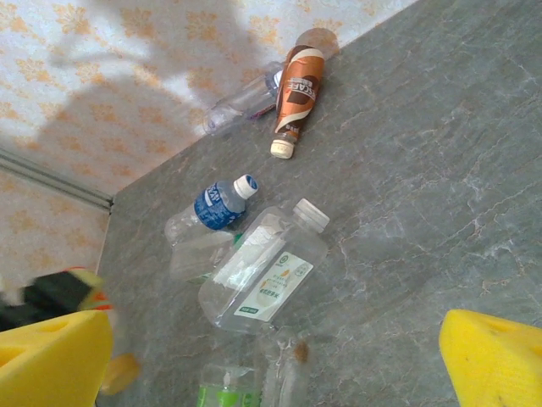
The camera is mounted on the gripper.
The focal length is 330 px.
the on-screen vertical direction for getting the red-and-gold labelled bottle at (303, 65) to the white cap at (246, 186) is down
The correct sideways move for the gripper to line up with the red-and-gold labelled bottle is to the right.
To avoid the white cap at (246, 186), the gripper should sidestep right.
